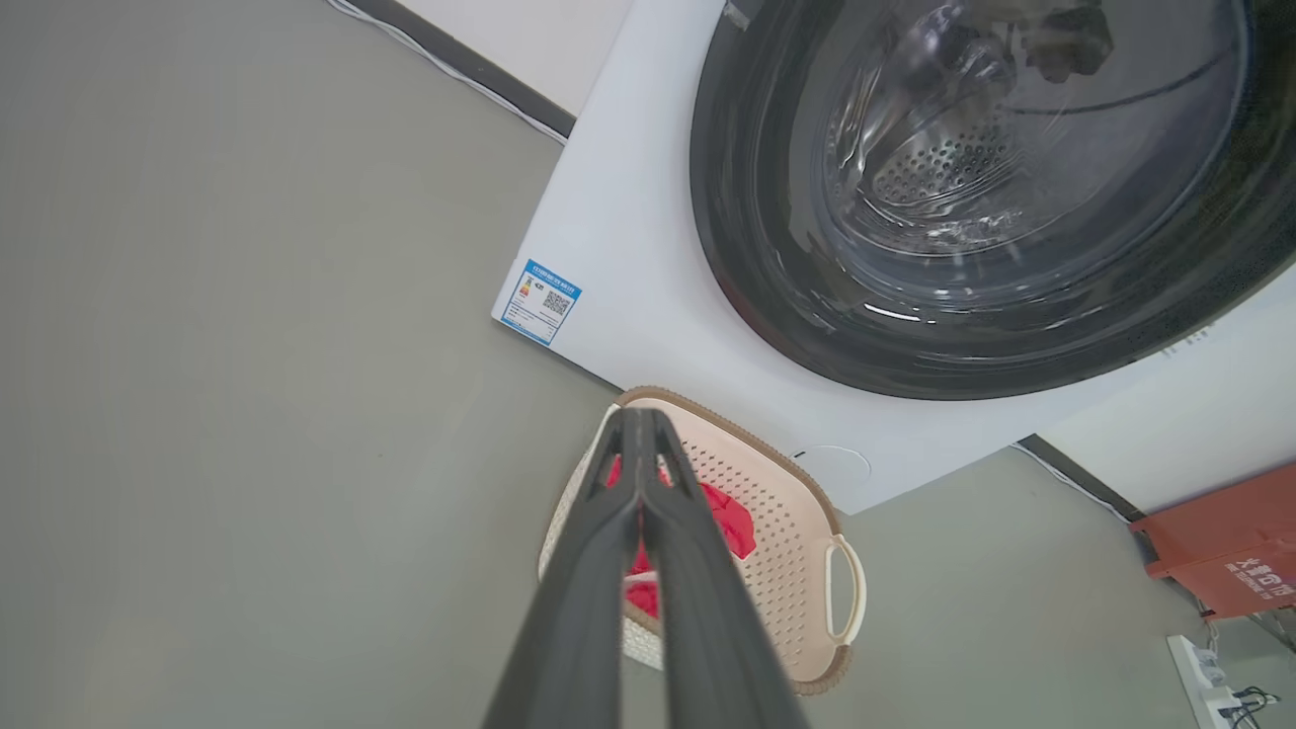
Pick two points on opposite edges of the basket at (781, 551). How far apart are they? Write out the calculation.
Real span: about 31.2 cm
Opposite edges: (676, 395), (850, 653)
Span in pixels = sqrt((850 - 676)^2 + (653 - 395)^2) = 311 px
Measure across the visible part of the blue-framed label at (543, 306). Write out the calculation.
Real span: about 7.3 cm
Opposite edges: (515, 289), (564, 318)
Span in pixels = sqrt((564 - 515)^2 + (318 - 289)^2) = 57 px
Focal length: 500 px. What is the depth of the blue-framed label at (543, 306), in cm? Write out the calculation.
Depth = focal length * real span / span in pixels = 500 * 7.3 / 57 = 64.0 cm
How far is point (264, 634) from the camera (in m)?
0.408
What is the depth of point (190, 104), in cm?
64.9
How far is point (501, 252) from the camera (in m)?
0.789
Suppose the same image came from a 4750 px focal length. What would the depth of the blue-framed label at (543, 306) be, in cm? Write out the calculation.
Depth = focal length * real span / span in pixels = 4750 * 7.3 / 57 = 608.3 cm
